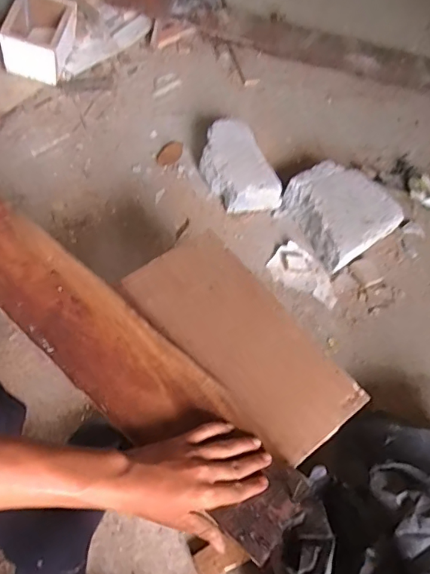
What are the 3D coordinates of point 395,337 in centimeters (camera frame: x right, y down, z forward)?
(32.9, 9.5, 90.8)

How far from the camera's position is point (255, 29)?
128.5cm

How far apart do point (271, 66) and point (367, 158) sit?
350mm

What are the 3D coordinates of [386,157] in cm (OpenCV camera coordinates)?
(39.5, -30.2, 116.0)

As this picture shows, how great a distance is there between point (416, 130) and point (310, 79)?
0.292m

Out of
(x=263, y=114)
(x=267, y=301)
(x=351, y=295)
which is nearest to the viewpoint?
(x=267, y=301)

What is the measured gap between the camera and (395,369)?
2.879 ft

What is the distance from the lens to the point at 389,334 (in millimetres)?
909

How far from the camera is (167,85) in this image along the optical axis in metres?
1.179

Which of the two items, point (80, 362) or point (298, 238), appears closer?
point (80, 362)

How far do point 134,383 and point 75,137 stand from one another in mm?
706

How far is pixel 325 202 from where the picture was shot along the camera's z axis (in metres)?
0.975

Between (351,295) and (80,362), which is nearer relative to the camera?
(80,362)

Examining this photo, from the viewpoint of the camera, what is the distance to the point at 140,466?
462 millimetres

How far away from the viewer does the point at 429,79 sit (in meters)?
1.293

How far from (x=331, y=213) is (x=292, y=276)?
14.6cm

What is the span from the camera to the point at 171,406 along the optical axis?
21.53 inches

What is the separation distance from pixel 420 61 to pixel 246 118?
0.516 metres

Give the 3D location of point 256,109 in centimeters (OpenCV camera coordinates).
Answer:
(9.8, -42.9, 117.7)

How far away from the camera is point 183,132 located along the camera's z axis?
110.3 centimetres

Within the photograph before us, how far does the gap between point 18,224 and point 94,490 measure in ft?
1.223

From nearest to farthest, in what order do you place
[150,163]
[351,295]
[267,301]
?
1. [267,301]
2. [351,295]
3. [150,163]

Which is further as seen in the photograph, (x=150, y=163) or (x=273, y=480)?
(x=150, y=163)
